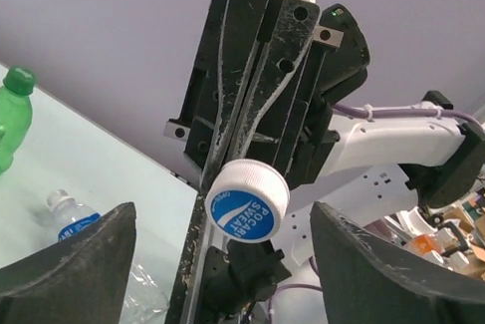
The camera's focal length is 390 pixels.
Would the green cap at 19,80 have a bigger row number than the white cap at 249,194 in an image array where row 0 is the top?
No.
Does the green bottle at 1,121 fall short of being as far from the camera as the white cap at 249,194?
No.
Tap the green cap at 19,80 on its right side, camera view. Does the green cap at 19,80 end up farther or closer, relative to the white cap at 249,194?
Farther.
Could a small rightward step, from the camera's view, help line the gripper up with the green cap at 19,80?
No.
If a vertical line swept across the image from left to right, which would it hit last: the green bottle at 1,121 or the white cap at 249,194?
The white cap.
